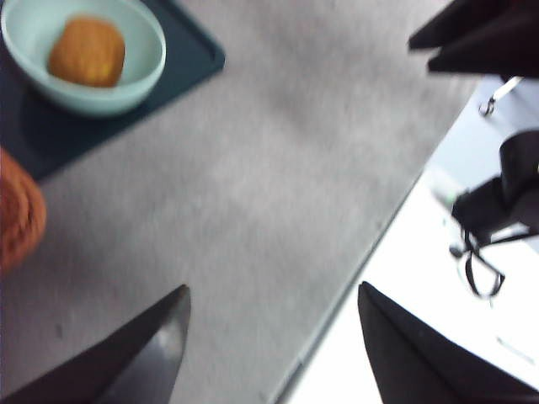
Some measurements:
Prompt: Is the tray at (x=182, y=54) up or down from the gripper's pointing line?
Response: up

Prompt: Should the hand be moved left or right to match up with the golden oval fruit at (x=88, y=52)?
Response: left

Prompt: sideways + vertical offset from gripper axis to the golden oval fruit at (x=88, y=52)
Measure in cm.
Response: left: 15.5 cm, up: 7.6 cm

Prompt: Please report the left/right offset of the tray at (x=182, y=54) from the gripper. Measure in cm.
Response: left: 10.3 cm

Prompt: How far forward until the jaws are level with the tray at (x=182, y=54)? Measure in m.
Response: 0.344 m

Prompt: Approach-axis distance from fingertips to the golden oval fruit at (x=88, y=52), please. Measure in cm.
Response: 23.4 cm

